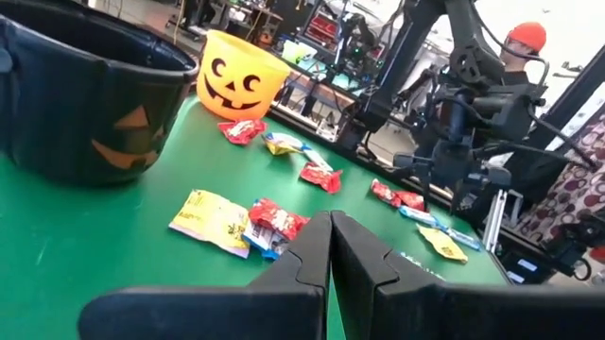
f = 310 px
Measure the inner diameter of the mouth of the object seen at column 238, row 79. 15.1 centimeters
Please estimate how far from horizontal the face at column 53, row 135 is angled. 83 degrees
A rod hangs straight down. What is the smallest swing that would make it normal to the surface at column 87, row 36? 81 degrees
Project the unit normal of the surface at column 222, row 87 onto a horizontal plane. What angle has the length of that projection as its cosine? 7 degrees
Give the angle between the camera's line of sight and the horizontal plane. 23 degrees
